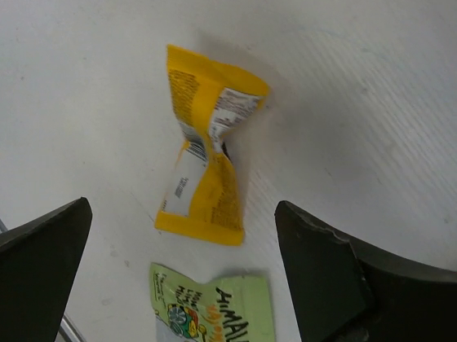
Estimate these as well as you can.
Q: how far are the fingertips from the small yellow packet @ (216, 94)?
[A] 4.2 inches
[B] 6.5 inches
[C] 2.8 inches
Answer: C
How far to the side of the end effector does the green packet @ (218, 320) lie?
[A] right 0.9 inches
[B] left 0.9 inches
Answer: A
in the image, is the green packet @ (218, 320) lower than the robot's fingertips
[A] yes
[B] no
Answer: A
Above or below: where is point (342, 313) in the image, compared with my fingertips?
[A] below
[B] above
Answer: A
